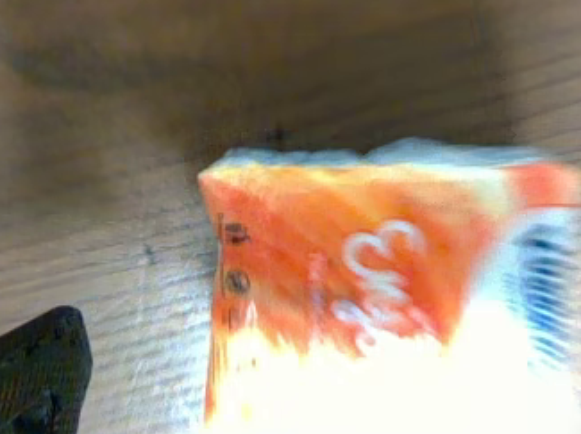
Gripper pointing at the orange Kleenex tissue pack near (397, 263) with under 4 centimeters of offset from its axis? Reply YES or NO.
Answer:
YES
